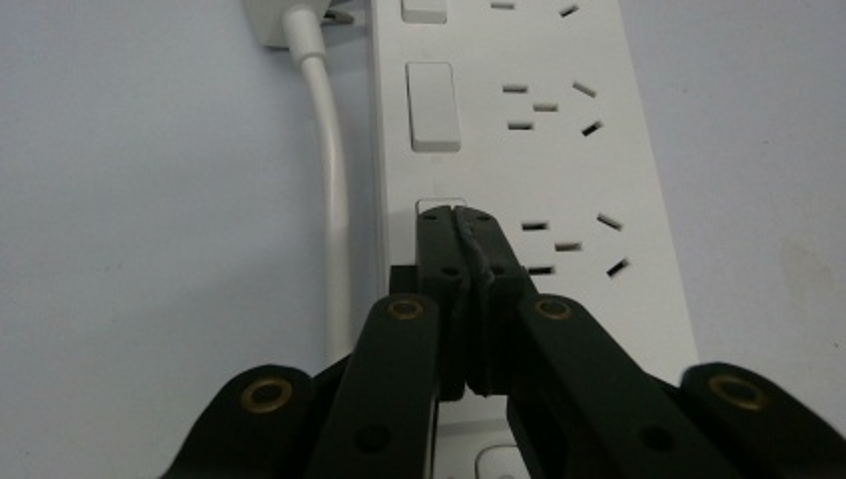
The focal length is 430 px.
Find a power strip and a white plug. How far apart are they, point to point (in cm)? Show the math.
Power strip: pixel (511, 124), depth ≈ 13.2 cm
White plug: pixel (268, 32), depth ≈ 14.2 cm
Offset in the image plane ≈ 8.5 cm
Depth offset = 14.2 − 13.2 = 1.0 cm
Total distance = √(offset in the image plane² + depth offset²) = √(8.5² + 1.0²) = 8.6 cm
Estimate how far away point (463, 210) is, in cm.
9.8
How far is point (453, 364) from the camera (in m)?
0.081
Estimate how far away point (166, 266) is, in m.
0.130
